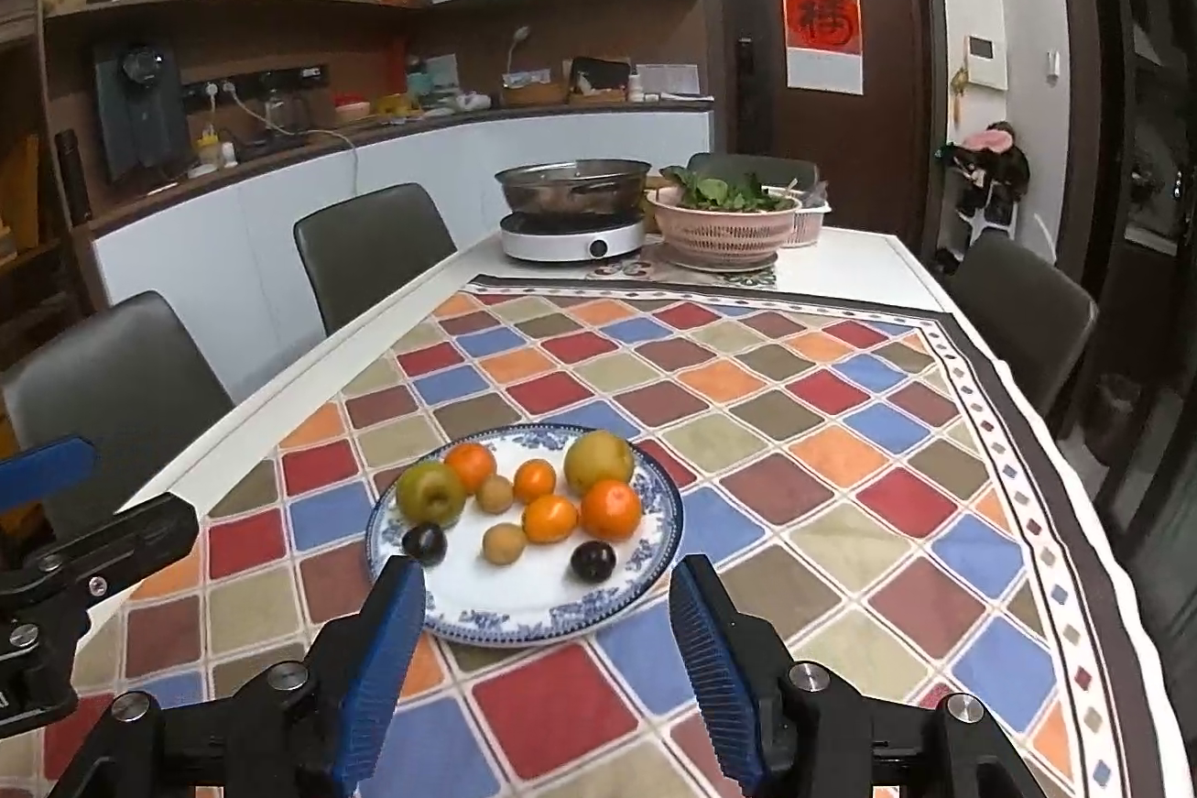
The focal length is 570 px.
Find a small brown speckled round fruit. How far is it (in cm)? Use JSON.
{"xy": [505, 543], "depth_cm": 34.8}
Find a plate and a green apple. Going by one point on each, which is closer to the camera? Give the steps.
Plate: at (530, 601), depth ~ 32.5 cm
Green apple: at (429, 489), depth ~ 36.8 cm
Comparison: 32.5 < 36.8
Closer to the camera: plate
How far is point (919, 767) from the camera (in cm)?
6.2
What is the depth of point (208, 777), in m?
0.061
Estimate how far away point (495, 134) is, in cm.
193.2
